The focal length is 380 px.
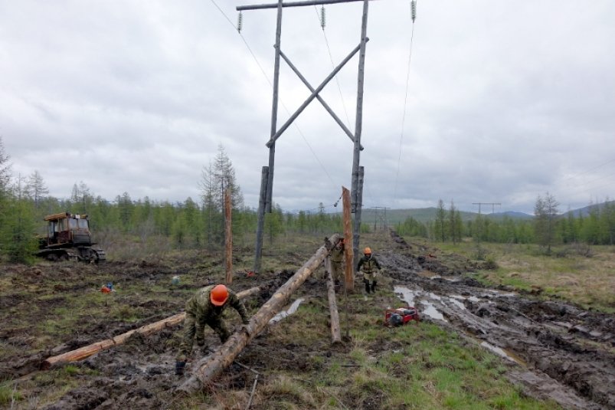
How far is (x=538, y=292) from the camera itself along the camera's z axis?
59.0ft

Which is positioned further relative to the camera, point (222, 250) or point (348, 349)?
point (222, 250)

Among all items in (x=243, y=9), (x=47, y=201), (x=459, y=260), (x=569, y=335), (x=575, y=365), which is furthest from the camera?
(x=47, y=201)

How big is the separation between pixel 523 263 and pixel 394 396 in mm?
30219

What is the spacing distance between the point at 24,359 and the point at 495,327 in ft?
37.4

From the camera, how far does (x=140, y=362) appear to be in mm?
7648

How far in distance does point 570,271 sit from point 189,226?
35.5m

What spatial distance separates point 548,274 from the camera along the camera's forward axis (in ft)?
78.1

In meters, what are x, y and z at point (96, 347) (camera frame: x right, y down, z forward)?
(-4.39, 2.96, 7.99)

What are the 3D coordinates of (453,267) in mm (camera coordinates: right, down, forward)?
(11017, 4697, 29125)

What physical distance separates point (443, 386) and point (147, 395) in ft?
15.2

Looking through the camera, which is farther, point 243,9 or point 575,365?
point 243,9

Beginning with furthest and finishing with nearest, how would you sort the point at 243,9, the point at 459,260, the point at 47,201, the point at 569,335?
the point at 47,201, the point at 459,260, the point at 243,9, the point at 569,335

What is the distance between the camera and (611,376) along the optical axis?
23.9 feet

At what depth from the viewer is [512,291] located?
18.7 metres

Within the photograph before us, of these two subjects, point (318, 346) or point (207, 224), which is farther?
point (207, 224)

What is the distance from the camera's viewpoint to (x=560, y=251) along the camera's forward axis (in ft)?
135

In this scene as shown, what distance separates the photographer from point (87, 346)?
8.07 m

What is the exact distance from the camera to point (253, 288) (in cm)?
1399

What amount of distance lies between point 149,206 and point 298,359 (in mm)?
62547

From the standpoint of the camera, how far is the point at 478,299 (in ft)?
52.7

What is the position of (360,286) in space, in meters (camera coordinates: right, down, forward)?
(2.28, 3.50, 16.58)

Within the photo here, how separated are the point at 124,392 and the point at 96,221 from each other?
53234 mm
